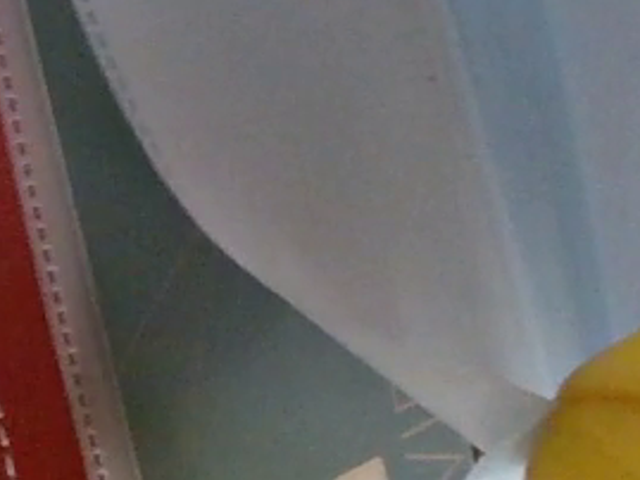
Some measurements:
In camera coordinates, the grey card at (243,383) has a depth of 0.107 metres.
Along the camera's viewing axis, point (220,93) is 0.101 metres out.
Between point (229,117) and point (424,36), the one lying at greater depth is point (424,36).
The camera sees point (274,188) at a depth of 0.106 metres.
The distance from point (220,93) to the grey card at (243,383) is 0.033 metres.
Straight-line distance, point (229,117) to point (424,36): 0.033 metres.
